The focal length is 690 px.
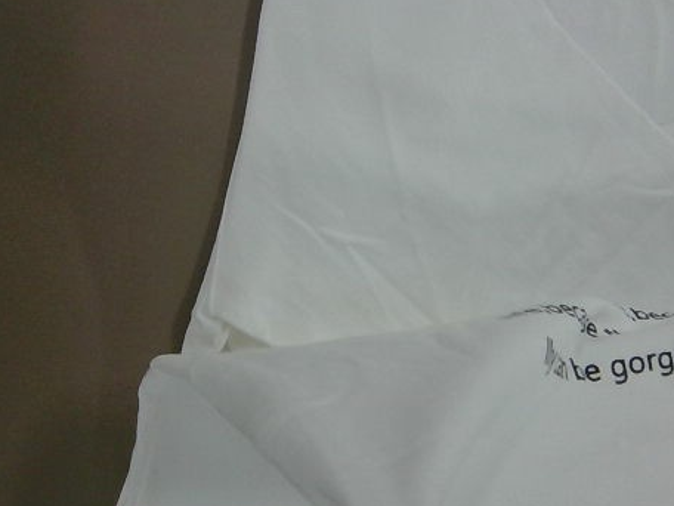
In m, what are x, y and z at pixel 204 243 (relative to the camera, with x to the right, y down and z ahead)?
(-0.061, -0.005, 0.320)

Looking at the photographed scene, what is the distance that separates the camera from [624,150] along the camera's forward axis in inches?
14.22

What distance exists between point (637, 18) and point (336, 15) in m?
0.164

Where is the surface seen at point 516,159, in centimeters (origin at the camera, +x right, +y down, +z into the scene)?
(9.2, -4.8, 34.8)

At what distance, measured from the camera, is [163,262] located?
1.039 feet

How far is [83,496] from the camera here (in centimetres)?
32.0

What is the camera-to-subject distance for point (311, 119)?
32.3 cm

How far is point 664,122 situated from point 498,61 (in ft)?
0.335

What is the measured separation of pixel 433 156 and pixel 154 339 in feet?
0.522

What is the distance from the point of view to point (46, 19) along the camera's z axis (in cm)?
29.5

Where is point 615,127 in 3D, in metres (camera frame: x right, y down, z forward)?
(0.147, -0.066, 0.358)

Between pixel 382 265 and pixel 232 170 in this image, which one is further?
pixel 382 265

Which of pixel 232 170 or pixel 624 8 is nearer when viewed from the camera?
pixel 232 170

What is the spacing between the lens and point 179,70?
310 millimetres

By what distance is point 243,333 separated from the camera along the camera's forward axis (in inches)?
12.77

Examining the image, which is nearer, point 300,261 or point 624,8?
point 300,261

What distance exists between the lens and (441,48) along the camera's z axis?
0.334 metres

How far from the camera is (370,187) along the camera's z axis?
1.093 ft

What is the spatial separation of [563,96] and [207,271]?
0.657ft

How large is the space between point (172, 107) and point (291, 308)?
0.355 ft

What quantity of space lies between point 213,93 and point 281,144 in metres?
0.038
